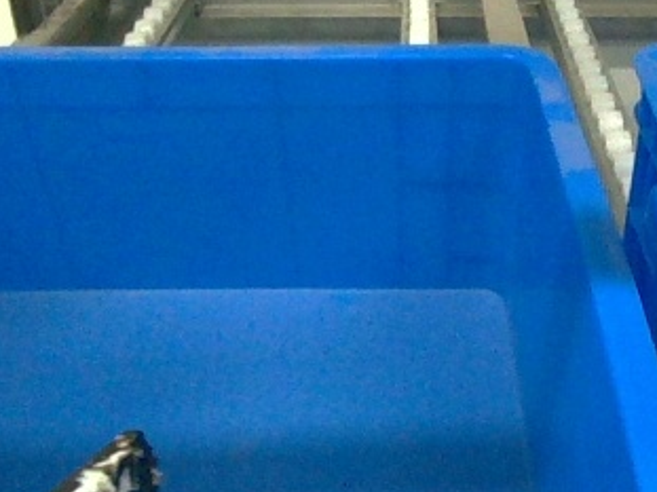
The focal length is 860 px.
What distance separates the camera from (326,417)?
1.478ft

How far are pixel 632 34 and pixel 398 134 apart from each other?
2.272ft

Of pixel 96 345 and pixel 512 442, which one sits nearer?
pixel 512 442

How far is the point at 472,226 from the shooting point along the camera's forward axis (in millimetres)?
486

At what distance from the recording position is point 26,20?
93.4 centimetres

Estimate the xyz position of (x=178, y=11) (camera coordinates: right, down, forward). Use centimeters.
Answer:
(-16.7, -26.5, 100.0)

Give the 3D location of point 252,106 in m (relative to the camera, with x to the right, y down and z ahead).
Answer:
(-0.039, -0.072, 0.457)

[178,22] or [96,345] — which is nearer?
[96,345]

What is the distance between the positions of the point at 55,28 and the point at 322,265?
0.514 metres

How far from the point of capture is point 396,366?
472mm

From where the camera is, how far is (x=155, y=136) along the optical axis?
474 mm

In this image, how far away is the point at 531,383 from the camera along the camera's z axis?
420 millimetres

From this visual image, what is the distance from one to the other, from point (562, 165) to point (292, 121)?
163 millimetres

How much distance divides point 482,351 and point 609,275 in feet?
0.639

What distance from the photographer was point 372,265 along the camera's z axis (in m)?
0.510

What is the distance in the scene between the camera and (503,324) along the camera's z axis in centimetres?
48.7

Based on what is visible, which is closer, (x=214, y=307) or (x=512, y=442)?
(x=512, y=442)

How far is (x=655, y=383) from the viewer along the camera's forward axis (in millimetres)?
243

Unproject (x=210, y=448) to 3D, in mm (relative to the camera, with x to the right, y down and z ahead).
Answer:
(-59, 104, 443)

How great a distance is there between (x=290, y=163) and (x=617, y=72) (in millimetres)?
643

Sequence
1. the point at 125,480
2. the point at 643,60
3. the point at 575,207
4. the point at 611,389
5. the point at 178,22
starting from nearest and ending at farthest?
the point at 125,480 → the point at 611,389 → the point at 575,207 → the point at 643,60 → the point at 178,22

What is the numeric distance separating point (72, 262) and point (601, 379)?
14.10 inches

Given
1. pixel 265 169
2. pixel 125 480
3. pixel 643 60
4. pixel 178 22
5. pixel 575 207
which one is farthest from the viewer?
pixel 178 22
